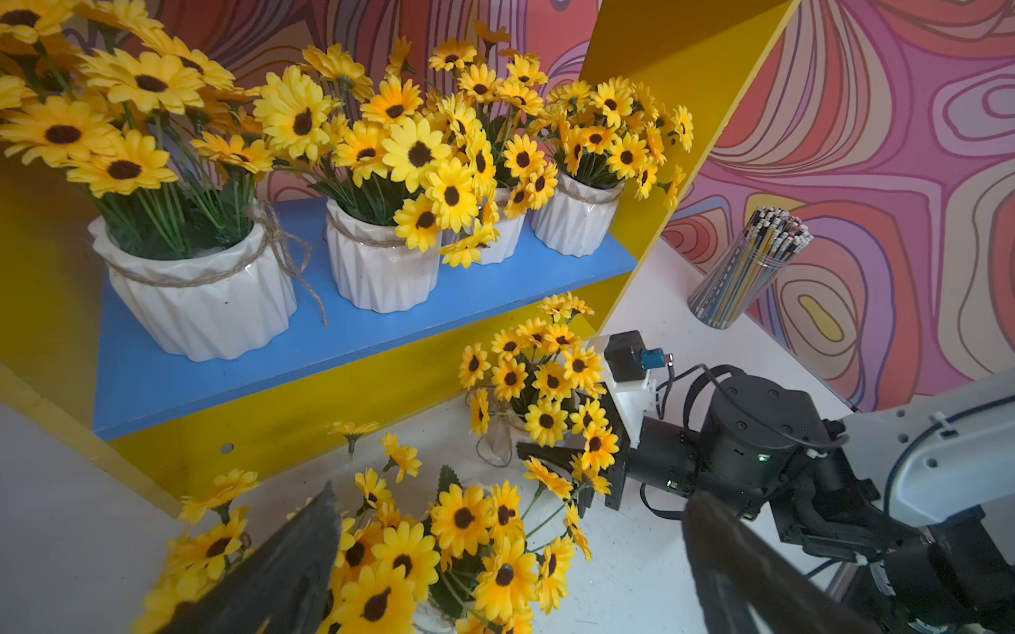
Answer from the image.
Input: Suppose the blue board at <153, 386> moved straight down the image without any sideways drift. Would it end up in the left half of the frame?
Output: yes
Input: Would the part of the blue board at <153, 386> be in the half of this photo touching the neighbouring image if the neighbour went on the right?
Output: no
